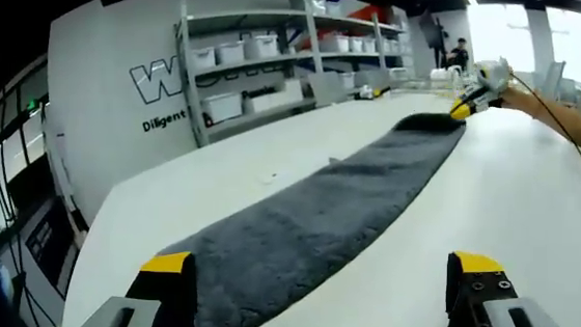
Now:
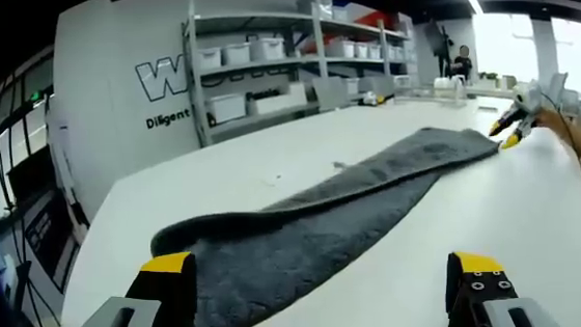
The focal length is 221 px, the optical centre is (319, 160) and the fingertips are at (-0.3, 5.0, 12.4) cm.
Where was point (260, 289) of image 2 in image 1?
[253, 295]
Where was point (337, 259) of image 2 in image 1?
[332, 260]
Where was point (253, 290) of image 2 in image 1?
[245, 296]
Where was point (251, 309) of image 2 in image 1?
[243, 316]
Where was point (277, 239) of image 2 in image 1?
[271, 241]
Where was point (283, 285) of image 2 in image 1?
[276, 291]
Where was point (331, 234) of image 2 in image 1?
[325, 233]
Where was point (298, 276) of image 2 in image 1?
[291, 281]
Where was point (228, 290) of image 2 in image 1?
[220, 297]
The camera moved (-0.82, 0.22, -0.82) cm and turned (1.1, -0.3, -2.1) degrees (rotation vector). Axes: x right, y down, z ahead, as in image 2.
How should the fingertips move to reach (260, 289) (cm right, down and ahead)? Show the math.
In image 1: (253, 295)
Lens distortion: too large to triangulate
Depth by eye: about 17.4 cm
Right of the camera: about -5.4 cm
Down from the camera: about 11.9 cm
Offset = (right, down, depth) - fingertips = (-5.4, 11.9, 17.4) - (-0.3, 5.0, 12.4) = (-5.1, 6.9, 5.0) cm
Between the fingers? no
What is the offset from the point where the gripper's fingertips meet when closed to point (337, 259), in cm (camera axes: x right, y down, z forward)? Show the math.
In image 1: (332, 260)
Lens distortion: small
Without the rotation = (332, 260) rotated by (-1.1, 0.3, 2.1) degrees = (329, 266)
Shift in x = 329 - 337 = -8 px, too small to triangulate
Depth by eye: about 20.8 cm
Right of the camera: about 1.8 cm
Down from the camera: about 10.0 cm
Offset = (right, down, depth) - fingertips = (1.8, 10.0, 20.8) - (-0.3, 5.0, 12.4) = (2.1, 5.0, 8.4) cm
Between the fingers? no
